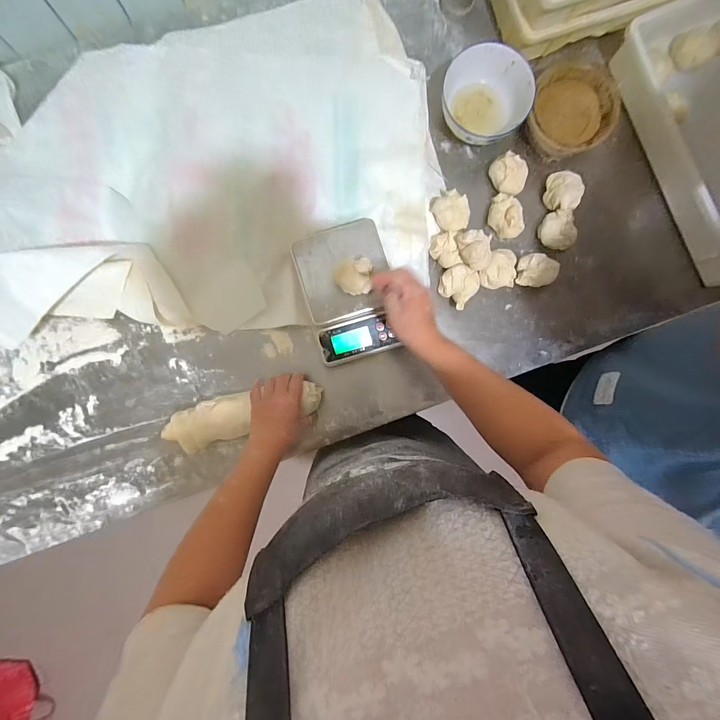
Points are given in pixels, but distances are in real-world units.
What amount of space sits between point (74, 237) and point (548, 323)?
0.796 metres

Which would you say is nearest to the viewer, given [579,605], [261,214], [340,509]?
[579,605]

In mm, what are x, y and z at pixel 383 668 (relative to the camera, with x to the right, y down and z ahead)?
(13, 165, 178)

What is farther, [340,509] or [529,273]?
[529,273]

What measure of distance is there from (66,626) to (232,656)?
2.604 metres

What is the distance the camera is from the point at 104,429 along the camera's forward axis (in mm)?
581

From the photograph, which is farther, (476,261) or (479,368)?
(476,261)

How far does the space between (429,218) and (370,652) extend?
58.7 centimetres

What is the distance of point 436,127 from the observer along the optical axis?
60.1 centimetres

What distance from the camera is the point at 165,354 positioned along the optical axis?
57.7 centimetres

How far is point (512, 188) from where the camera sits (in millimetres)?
581

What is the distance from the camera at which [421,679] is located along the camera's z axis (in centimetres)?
16.9

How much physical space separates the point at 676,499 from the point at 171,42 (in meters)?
1.040

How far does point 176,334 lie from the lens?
0.577 metres

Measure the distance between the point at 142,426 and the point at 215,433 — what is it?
15.3 centimetres

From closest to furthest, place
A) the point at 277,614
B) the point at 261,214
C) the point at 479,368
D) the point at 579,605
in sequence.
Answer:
the point at 579,605 → the point at 277,614 → the point at 479,368 → the point at 261,214

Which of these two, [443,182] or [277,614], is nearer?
[277,614]

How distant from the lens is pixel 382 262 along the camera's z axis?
54.8 cm

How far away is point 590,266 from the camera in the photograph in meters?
0.603

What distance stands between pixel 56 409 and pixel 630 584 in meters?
0.789

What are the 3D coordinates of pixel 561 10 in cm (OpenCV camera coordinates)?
(30.1, -52.2, 49.8)

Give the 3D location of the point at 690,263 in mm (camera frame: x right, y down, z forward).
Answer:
(587, -171, 592)

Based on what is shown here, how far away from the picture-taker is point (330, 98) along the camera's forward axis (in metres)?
0.592
